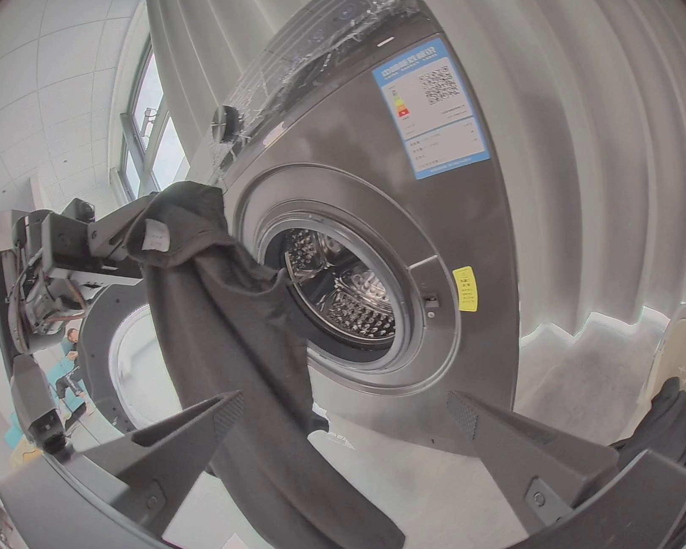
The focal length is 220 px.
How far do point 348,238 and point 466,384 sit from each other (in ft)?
0.883

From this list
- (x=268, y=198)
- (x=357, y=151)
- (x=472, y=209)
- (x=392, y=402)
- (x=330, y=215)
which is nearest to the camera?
(x=472, y=209)

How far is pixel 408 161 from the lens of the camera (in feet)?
0.597

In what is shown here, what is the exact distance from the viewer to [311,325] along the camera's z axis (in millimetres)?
509

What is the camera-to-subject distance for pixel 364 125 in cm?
18.4

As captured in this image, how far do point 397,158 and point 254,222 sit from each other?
27.8cm

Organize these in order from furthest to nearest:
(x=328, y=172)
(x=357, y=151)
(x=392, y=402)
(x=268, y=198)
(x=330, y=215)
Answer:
(x=392, y=402) > (x=268, y=198) > (x=330, y=215) > (x=328, y=172) > (x=357, y=151)

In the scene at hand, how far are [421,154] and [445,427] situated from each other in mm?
468

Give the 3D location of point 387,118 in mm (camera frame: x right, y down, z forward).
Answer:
(39, -140, 171)

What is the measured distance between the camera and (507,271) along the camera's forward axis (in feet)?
0.584

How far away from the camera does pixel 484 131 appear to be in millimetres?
137

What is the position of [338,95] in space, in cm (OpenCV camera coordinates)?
(-0.5, -17.5, 17.9)

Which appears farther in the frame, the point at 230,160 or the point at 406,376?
the point at 406,376

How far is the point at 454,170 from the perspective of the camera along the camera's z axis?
0.165m

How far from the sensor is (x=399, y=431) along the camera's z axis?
461 millimetres

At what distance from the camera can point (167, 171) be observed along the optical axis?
5.669 feet

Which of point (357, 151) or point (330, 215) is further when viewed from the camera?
point (330, 215)

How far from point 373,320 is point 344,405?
27.1 cm

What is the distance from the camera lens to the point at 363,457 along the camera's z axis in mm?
489

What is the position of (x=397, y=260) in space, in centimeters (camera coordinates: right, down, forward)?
(6.4, -1.7, 25.5)

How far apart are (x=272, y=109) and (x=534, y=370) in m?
0.847

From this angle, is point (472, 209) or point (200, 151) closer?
point (472, 209)

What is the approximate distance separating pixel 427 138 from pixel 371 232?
0.122m
